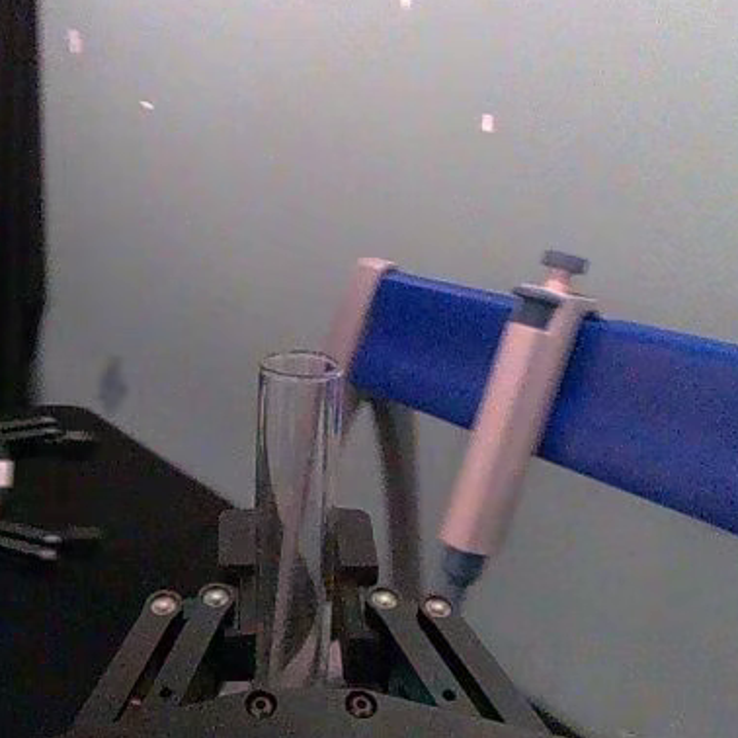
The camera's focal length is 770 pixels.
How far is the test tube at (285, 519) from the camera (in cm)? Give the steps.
Real size ≈ 1.3 cm
Edges: (255, 519), (326, 521)
Apparent size = sqrt((326 - 255)^2 + (521 - 519)^2) = 71 px
Depth = focal length * real size / apparent size = 770 * 1.3 / 71 = 14.1 cm
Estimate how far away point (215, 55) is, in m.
0.73
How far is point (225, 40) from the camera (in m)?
0.71
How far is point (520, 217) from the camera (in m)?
0.48
